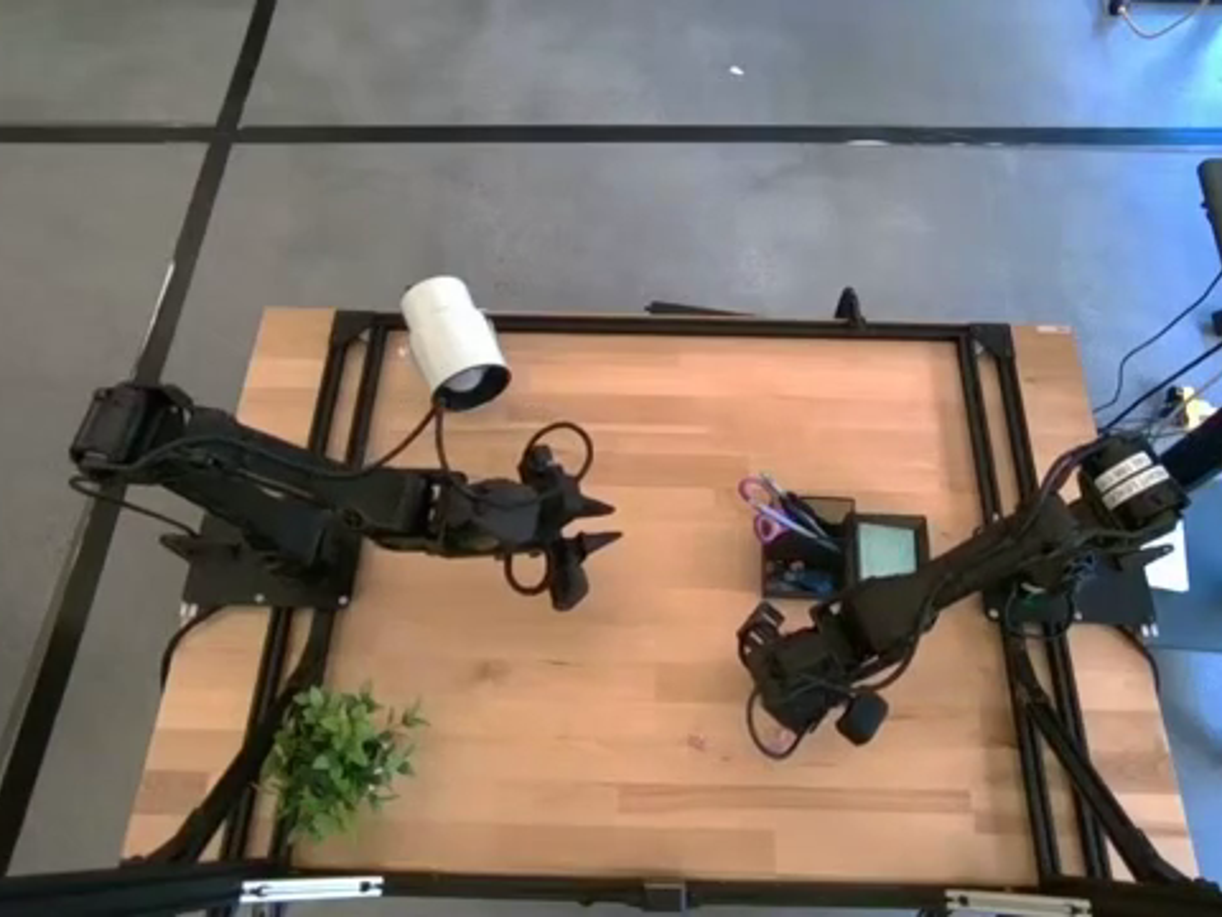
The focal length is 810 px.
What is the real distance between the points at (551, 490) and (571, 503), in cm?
2.6
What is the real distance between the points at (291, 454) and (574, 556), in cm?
29.5
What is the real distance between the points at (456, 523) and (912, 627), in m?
0.438
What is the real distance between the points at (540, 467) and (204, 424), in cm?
30.5
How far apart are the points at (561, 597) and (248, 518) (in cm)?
33.8
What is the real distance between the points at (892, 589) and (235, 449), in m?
0.602
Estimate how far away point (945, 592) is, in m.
0.726
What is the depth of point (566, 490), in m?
0.822
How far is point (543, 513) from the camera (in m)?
0.825
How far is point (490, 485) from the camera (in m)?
0.757
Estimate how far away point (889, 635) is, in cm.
75.7
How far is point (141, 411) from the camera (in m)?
0.704
